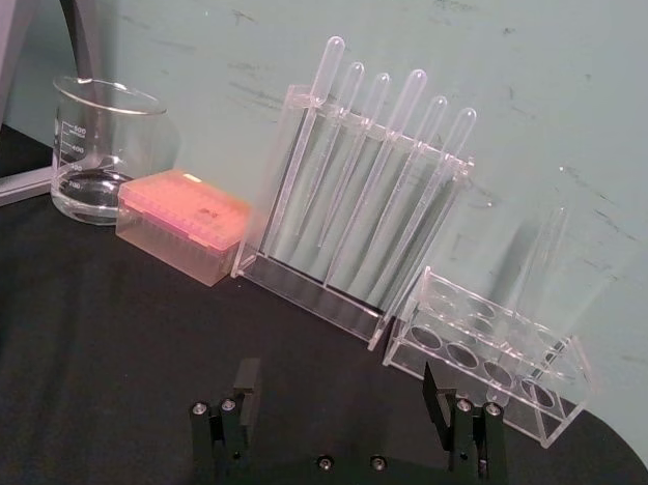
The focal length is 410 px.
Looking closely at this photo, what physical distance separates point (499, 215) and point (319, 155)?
0.583 ft

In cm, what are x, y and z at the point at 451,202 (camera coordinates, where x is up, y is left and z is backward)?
(3.6, -11.6, -37.1)

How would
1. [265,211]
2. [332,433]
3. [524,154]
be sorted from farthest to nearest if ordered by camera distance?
[265,211] > [524,154] > [332,433]

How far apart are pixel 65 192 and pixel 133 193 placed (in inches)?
2.66

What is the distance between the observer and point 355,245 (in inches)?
16.74

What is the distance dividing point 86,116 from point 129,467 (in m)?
0.276

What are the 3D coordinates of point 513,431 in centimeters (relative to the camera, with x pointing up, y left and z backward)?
(-16.3, -16.3, -34.8)

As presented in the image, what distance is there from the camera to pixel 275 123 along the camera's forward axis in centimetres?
40.7

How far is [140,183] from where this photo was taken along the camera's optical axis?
38.5cm

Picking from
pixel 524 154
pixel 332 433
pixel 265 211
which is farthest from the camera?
pixel 265 211

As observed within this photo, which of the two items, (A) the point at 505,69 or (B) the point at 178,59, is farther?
(B) the point at 178,59

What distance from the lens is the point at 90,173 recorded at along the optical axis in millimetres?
369

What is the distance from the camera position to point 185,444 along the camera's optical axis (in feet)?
0.794

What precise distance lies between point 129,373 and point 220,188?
236mm

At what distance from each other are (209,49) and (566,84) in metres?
0.322

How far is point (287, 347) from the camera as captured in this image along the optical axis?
341 millimetres

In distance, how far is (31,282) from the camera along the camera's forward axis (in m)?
0.305

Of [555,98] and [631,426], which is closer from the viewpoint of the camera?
[555,98]

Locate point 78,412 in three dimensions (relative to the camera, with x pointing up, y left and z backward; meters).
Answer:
(-0.099, 0.142, -0.235)

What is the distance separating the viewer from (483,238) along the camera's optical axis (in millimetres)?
386

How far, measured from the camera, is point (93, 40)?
387mm

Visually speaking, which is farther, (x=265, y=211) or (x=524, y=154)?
(x=265, y=211)

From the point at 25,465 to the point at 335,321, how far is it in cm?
25.2
